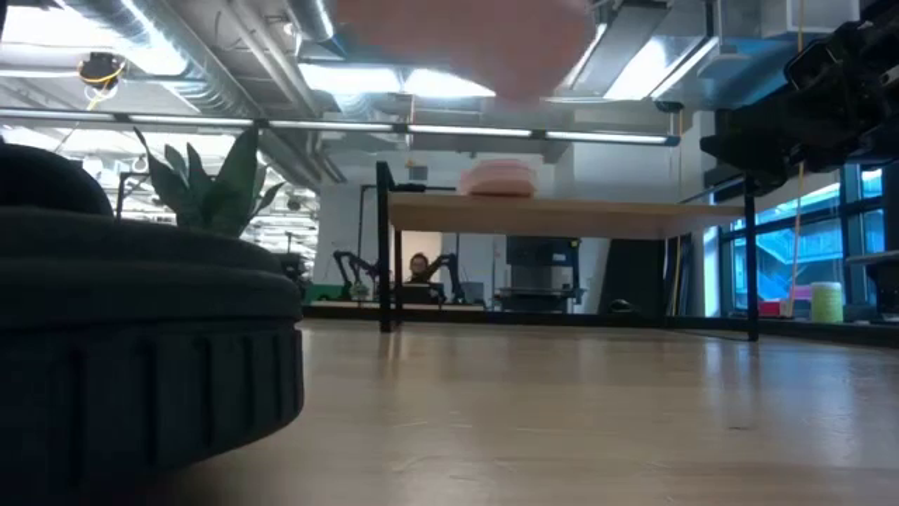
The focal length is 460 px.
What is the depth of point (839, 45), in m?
0.372
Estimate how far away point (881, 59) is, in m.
0.329
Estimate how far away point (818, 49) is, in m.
0.384
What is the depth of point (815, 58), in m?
0.389
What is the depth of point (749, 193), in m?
0.452
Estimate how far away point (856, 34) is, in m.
0.358
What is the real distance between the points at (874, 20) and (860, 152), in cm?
10.3
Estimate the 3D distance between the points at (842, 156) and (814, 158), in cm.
2.9
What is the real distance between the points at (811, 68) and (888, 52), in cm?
7.5
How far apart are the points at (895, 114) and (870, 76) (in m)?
0.084
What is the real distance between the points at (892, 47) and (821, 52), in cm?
7.0
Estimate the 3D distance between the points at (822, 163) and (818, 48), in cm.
9.6
